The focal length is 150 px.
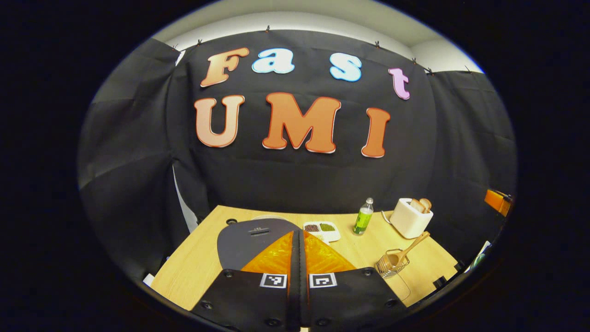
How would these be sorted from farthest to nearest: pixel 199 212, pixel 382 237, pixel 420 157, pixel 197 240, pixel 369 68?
1. pixel 199 212
2. pixel 420 157
3. pixel 369 68
4. pixel 382 237
5. pixel 197 240

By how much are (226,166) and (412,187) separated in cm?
123.0

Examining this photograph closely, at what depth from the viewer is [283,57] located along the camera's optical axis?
1.965 ft

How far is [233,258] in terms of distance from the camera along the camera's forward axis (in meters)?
0.21

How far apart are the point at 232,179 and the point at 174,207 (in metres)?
0.57

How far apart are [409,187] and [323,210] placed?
0.64 m

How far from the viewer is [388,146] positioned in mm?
729

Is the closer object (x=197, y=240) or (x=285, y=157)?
(x=197, y=240)

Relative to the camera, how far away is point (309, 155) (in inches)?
28.83

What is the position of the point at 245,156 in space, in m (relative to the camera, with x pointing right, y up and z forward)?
(-0.265, 0.070, 0.746)

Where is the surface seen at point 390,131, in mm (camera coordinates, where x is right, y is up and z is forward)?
(554, 244, 704)

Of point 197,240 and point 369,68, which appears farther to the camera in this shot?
point 369,68

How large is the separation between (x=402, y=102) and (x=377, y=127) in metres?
0.31

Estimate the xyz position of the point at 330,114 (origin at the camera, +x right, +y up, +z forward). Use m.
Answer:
(0.173, 0.302, 0.673)

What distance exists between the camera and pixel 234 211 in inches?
29.80

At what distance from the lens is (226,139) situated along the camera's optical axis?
71.9cm

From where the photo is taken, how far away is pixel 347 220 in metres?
0.72

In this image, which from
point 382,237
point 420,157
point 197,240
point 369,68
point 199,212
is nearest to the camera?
point 197,240

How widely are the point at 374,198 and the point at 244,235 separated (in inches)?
31.71

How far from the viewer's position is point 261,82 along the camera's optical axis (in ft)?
2.07

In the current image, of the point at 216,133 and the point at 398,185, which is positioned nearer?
the point at 216,133

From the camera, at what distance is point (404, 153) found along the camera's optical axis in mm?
735

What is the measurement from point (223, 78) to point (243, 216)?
0.89 meters
